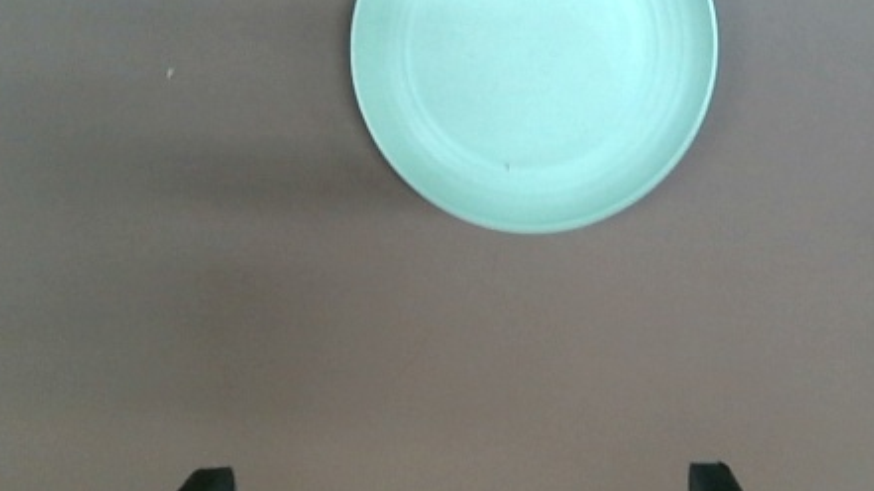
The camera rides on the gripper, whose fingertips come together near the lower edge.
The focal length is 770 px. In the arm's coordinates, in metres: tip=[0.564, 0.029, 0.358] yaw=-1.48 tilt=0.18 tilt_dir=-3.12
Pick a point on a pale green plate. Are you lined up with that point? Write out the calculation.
Pale green plate: pixel (534, 46)
Going straight down, the gripper lands at: (498, 132)
Gap right in the image ≈ 0.023 m
Gap up in the image ≈ 0.055 m
Image right, in the arm's axes = (cos(yaw), sin(yaw)) = (cos(-1.48), sin(-1.48)) = (0.091, -0.996)
Image up, in the arm's axes = (-sin(yaw), cos(yaw)) = (0.996, 0.091)
Move = gap right × image right + gap up × image up = 0.023 × (0.091, -0.996) + 0.055 × (0.996, 0.091) = (0.057, -0.018) m
Target = tip + move = (0.564, 0.029) + (0.057, -0.018) = (0.621, 0.011) m
Length of the move = √(0.057² + (-0.018)²) = 0.060 m
Lined up (within 0.02 m)? 0.060 ≥ 0.02, so no
